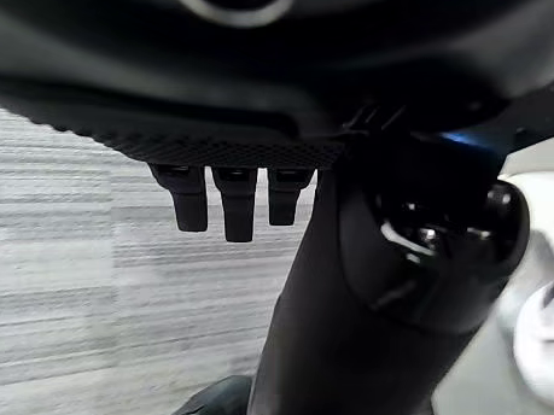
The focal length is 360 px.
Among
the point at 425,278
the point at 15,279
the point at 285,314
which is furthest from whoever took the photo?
the point at 15,279

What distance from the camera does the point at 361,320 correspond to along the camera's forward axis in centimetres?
7.0

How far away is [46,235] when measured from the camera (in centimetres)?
51.5

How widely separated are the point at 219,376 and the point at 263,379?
45.1 cm

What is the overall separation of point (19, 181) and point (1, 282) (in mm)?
145

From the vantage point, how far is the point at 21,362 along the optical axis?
0.46 m

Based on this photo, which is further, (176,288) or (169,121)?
(176,288)

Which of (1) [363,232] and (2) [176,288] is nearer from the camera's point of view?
(1) [363,232]

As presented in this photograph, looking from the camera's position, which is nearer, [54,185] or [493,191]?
[493,191]

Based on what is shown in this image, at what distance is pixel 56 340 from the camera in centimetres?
47.5

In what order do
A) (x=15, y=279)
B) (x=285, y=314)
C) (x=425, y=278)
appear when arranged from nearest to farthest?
1. (x=425, y=278)
2. (x=285, y=314)
3. (x=15, y=279)

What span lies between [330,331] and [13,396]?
54.5 cm

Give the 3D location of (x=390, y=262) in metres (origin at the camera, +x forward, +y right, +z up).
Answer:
(0.063, 0.020, -0.010)

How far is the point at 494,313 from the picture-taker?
370 mm

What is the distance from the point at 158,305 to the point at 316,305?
48.9 cm

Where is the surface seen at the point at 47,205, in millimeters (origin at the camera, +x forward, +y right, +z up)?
(529, -327, 1)

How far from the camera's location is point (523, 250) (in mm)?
63

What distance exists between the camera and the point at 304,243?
82 mm

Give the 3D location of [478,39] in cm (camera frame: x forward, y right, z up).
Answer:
(5.1, 2.7, 2.2)

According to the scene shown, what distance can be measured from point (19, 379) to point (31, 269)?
0.14 meters

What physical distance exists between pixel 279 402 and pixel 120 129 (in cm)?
7.5

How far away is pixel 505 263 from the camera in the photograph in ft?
0.20

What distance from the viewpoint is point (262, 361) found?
0.332ft
